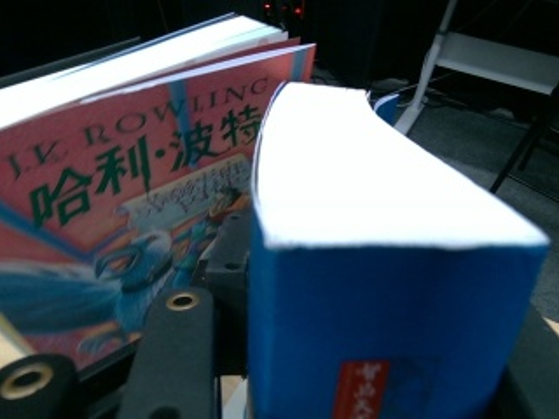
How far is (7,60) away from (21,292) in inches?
51.85

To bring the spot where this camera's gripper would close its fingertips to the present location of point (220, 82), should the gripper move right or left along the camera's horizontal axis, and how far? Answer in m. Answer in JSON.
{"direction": "left", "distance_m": 0.036}

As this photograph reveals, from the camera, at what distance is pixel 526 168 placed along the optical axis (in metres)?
1.586

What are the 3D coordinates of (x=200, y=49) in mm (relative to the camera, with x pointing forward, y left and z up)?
(171, 36, 72)

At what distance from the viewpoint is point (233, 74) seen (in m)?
0.165

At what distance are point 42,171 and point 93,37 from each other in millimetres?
1396

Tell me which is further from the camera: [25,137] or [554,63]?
[554,63]

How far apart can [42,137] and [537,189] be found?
1447 millimetres

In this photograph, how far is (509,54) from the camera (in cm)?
153.3

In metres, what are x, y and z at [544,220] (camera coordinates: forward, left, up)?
(1.375, -0.974, -0.042)

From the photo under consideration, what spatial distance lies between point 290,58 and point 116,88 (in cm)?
7.9

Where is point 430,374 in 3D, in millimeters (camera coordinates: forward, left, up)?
(53, -21, -23)

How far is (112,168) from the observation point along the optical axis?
15.9 centimetres

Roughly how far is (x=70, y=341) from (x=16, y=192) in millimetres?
89

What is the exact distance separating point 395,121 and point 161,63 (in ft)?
5.748

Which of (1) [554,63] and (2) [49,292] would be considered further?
(1) [554,63]

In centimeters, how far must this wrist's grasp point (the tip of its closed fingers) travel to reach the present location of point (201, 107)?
8.8

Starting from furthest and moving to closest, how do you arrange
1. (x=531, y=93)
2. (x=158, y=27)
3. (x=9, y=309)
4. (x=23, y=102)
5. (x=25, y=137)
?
1. (x=531, y=93)
2. (x=158, y=27)
3. (x=23, y=102)
4. (x=9, y=309)
5. (x=25, y=137)

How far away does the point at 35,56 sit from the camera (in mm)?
1195

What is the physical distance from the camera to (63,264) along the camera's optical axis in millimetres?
165

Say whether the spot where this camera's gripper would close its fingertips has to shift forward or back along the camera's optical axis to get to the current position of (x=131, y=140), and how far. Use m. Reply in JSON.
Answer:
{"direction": "forward", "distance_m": 0.045}

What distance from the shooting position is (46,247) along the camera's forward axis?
0.155m

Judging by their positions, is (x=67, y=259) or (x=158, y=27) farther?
(x=158, y=27)

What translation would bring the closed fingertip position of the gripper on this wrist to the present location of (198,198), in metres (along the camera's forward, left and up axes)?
(0.094, 0.054, 0.013)

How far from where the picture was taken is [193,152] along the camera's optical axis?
0.602 feet

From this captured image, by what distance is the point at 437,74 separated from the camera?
1.843m

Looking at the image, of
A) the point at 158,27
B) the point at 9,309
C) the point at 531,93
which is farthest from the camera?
the point at 531,93
